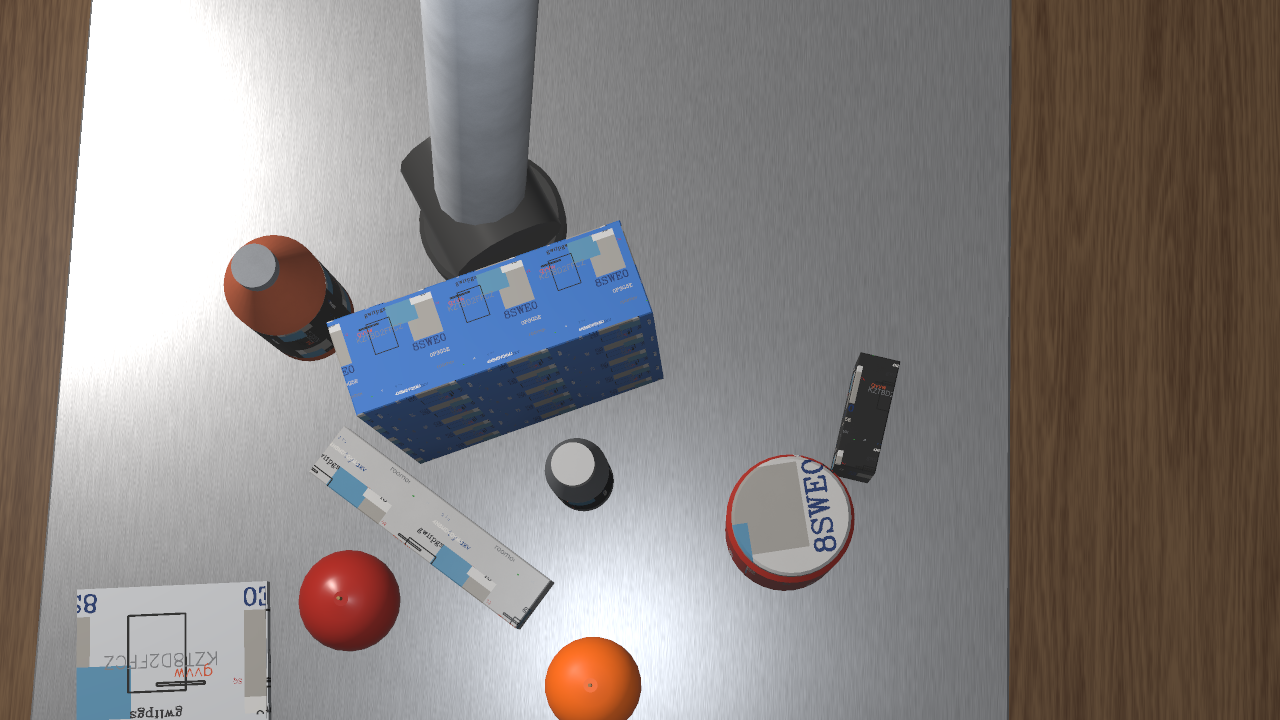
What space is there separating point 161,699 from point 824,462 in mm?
520

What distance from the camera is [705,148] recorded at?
1.494 meters

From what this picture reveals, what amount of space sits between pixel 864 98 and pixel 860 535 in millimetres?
336

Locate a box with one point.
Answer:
[865, 417]

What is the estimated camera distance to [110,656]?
4.710ft

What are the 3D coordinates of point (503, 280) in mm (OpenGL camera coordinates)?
(-85, 50, -1211)

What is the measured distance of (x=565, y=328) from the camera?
120.4 cm

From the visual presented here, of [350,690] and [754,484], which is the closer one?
[754,484]

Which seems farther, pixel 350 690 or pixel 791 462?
pixel 350 690

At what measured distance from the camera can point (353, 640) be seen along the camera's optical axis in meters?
1.387

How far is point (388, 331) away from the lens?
3.963 feet

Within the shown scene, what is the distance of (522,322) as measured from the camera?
1.206 m

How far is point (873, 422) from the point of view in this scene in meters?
1.382

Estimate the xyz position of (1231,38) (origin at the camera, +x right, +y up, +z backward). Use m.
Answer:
(0.694, 0.377, -2.277)

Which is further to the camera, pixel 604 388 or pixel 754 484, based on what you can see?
pixel 604 388

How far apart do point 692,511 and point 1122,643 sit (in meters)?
0.899

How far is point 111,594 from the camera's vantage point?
4.735 ft

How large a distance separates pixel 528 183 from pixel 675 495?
0.262 m
